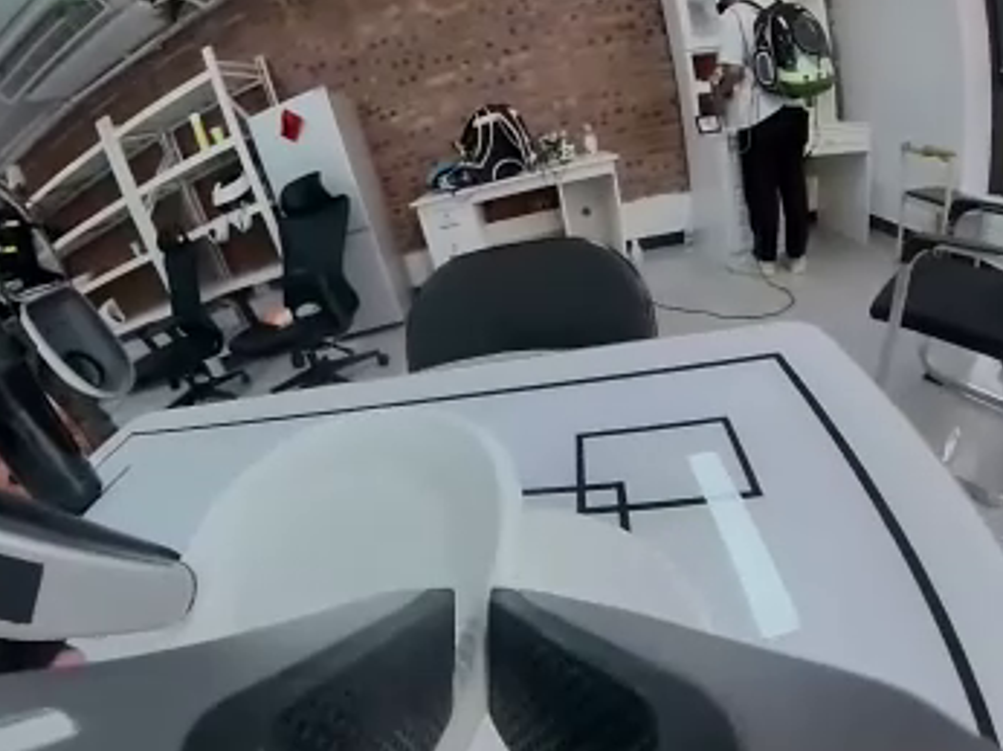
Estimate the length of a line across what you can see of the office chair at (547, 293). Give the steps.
True size ≈ 40.3 cm
Opposite edges: (409, 312), (641, 281)
Size in pixels = √((641 - 409)² + (312 - 281)²) = 234 px
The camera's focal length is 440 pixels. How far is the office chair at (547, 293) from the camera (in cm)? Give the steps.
Depth = focal length · true size / size in pixels = 440 · 40.3 / 234 = 75.8 cm
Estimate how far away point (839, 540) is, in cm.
15.8
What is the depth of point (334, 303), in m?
1.91
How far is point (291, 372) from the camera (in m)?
2.59
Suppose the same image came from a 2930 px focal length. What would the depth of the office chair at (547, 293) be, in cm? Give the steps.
Depth = focal length · true size / size in pixels = 2930 · 40.3 / 234 = 504.6 cm
